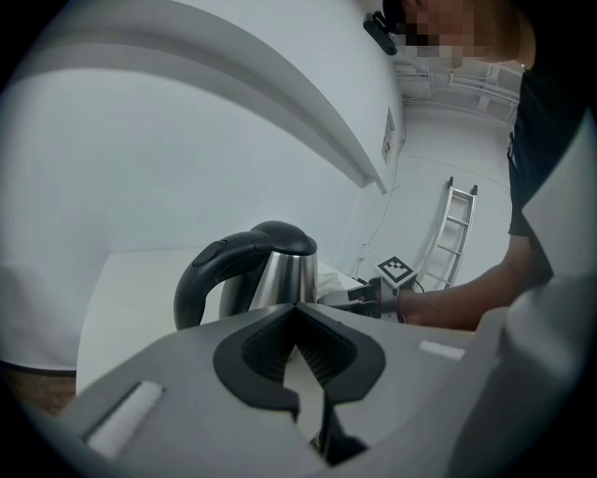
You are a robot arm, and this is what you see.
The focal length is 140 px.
Along the camera's viewing axis, how much farther is the surface at x=412, y=155 than the surface at x=282, y=260? Tell me briefly. 121.2 cm.
How far away does the surface at x=408, y=246 sit from the point where this was shot? Tell me briefly. About 151.0 cm from the camera.
Between the surface at x=425, y=239 and the surface at x=391, y=275, which is nearer the lens? Tell me briefly. The surface at x=391, y=275, by the look of it.
Let me know the depth of the surface at x=270, y=254. Tell me briefly. Estimated at 14.0 cm.
How far are the surface at x=282, y=260 and the surface at x=272, y=253 from each other? Tell me briefly. My estimate is 1.2 cm.
So how far away from us is the surface at x=272, y=253 in this picture? Tell me briefly. Roughly 14.0 cm from the viewpoint.
Estimate how far the surface at x=270, y=254 lies from the surface at x=391, y=275 in the physical scene. Tell me briefly. approx 22.0 cm
